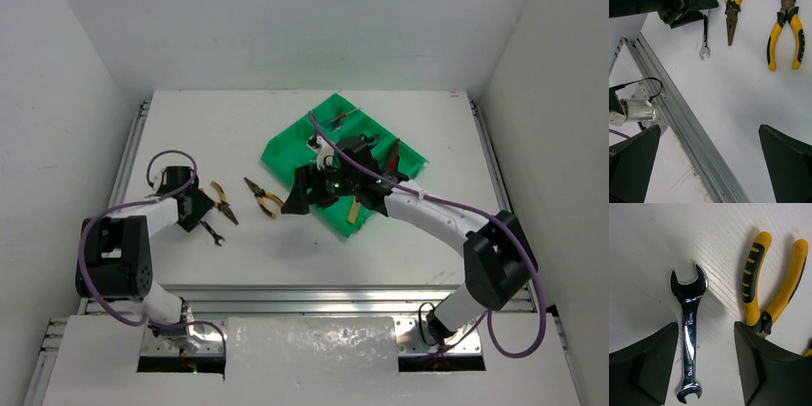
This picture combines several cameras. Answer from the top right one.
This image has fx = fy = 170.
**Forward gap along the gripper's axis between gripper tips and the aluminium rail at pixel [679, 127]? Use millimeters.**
158 mm along the approach axis.

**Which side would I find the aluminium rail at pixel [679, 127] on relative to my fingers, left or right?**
Left, I think.

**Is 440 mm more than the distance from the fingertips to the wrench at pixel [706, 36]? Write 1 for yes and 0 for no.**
1

